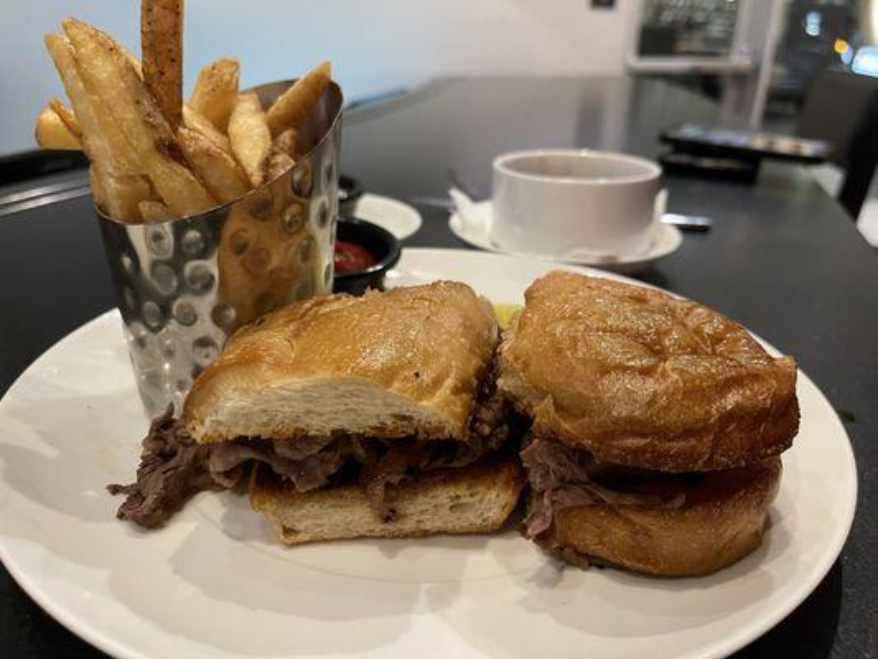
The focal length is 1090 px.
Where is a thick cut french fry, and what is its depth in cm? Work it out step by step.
Location: (137, 117)
Opposite edges: (73, 18), (196, 211)
Apparent size = √((196 - 73)² + (211 - 18)²) = 229 px
Physical size ≈ 8.2 cm
Depth = focal length · physical size / apparent size = 1090 · 8.2 / 229 = 39.0 cm
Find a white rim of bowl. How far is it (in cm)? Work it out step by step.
Location: (579, 154)
Opposite edges: (491, 163), (661, 170)
Apparent size = √((661 - 491)² + (170 - 163)²) = 170 px
Physical size ≈ 9.7 cm
Depth = focal length · physical size / apparent size = 1090 · 9.7 / 170 = 62.2 cm
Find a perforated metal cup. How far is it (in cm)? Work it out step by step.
Location: (226, 262)
Opposite edges: (130, 358), (341, 98)
Apparent size = √((341 - 130)² + (358 - 98)²) = 335 px
Physical size ≈ 13.1 cm
Depth = focal length · physical size / apparent size = 1090 · 13.1 / 335 = 42.6 cm
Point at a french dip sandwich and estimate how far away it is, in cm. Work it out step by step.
Location: (348, 420)
Opposite edges: (114, 490), (499, 397)
Apparent size = √((499 - 114)² + (490 - 397)²) = 396 px
Physical size ≈ 14.3 cm
Depth = focal length · physical size / apparent size = 1090 · 14.3 / 396 = 39.4 cm
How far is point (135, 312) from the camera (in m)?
0.431
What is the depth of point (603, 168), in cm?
63.0
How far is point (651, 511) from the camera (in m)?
0.368
